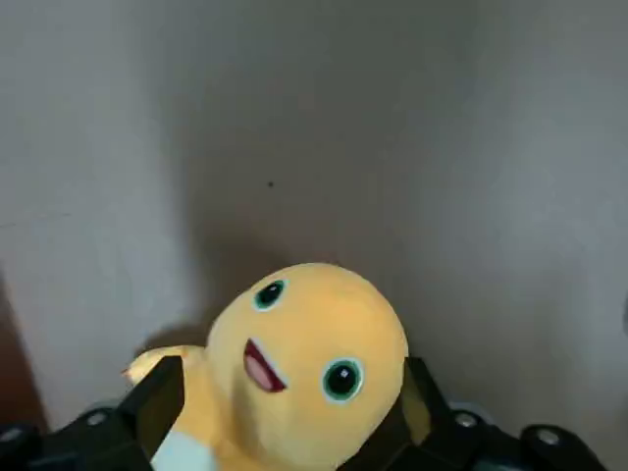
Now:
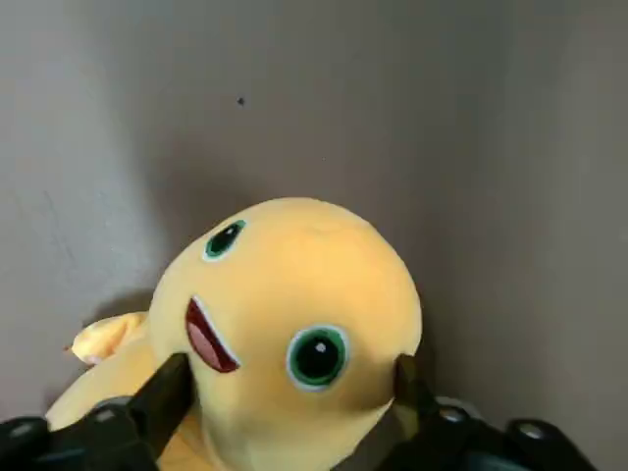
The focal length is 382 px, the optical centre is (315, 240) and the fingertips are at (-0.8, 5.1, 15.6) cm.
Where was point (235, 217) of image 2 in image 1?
[274, 276]
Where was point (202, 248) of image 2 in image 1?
[252, 300]
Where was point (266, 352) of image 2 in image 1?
[306, 377]
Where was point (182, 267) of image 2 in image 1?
[235, 313]
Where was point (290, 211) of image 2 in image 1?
[320, 275]
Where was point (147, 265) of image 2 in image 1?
[191, 304]
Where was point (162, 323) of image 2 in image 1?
[221, 356]
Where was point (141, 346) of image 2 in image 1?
[196, 372]
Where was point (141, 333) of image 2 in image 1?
[191, 361]
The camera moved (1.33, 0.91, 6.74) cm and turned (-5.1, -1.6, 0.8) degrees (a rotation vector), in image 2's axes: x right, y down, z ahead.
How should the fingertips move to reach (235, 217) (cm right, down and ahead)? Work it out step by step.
Same point in image 1: (274, 276)
Lens distortion: small
Corrected for the turn = (274, 276) rotated by (5.1, 1.6, -0.8) degrees = (285, 242)
Shift in x = 285 - 235 = 50 px
Pixels from centre = 285 - 315 = -30 px
Depth = (focal length * move right - pixels from centre * move ahead) / shift = (382 * 1.33 - (-30) * 6.74) / 50 = (508.06 - (-202.2)) / 50 = 710.26 / 50 = 14.2 cm
Right of the camera = (x - centre x) * depth / focal length = (235 - 315) * 14.2 / 382 = -3.0 cm
Down from the camera = (y - centre y) * depth / focal length = (217 - 240) * 14.2 / 382 = -0.9 cm
Offset = (right, down, depth) - fingertips = (-3.0, -0.9, 14.2) - (-0.8, 5.1, 15.6) = (-2.2, -6.0, -1.4) cm
Is that point where the fingertips would close? no
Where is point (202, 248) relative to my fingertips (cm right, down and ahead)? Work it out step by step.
Same point in image 1: (252, 300)
Lens distortion: small
Corrected for the turn = (252, 300) rotated by (5.1, 1.6, -0.8) degrees = (264, 266)
Shift in x = 264 - 202 = 62 px
Pixels from centre = 264 - 315 = -51 px
Depth = (focal length * move right - pixels from centre * move ahead) / shift = (382 * 1.33 - (-51) * 6.74) / 62 = (508.06 - (-343.74)) / 62 = 851.8 / 62 = 13.7 cm
Right of the camera = (x - centre x) * depth / focal length = (202 - 315) * 13.7 / 382 = -4.1 cm
Down from the camera = (y - centre y) * depth / focal length = (248 - 240) * 13.7 / 382 = 0.3 cm
Offset = (right, down, depth) - fingertips = (-4.1, 0.3, 13.7) - (-0.8, 5.1, 15.6) = (-3.3, -4.8, -1.9) cm
Is that point where the fingertips would close? no
